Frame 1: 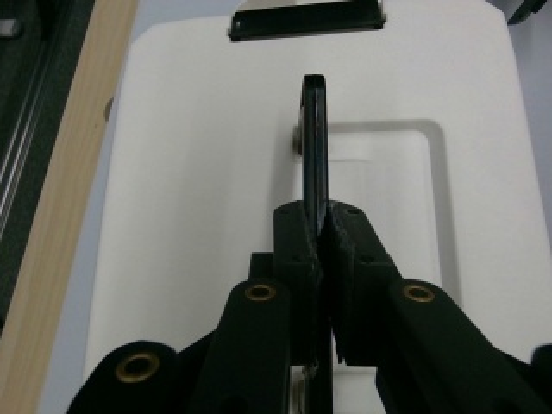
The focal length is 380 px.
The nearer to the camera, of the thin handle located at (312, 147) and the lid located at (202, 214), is the thin handle.
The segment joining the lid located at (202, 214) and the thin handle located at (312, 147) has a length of 7.4 cm.
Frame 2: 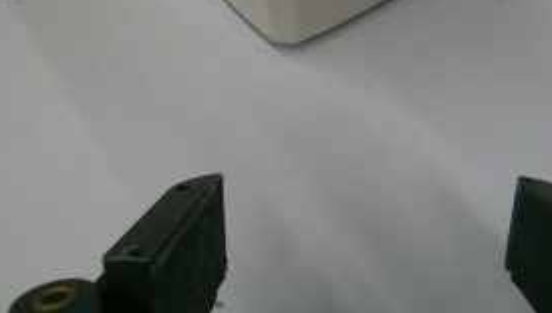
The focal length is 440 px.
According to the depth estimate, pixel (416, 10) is 20.4 cm from the camera.
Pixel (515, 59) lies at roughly 18.7 cm from the camera.
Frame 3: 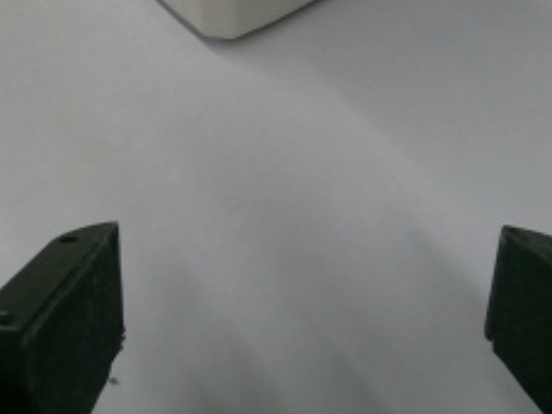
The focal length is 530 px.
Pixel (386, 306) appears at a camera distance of 14.3 cm.
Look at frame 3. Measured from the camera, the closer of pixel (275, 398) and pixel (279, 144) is pixel (275, 398).
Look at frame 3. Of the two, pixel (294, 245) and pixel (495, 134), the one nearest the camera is pixel (294, 245).
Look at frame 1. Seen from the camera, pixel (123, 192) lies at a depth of 18.6 cm.
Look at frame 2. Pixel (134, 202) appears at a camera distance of 16.0 cm.
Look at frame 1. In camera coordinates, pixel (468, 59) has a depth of 17.9 cm.
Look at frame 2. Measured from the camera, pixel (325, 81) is 18.4 cm away.
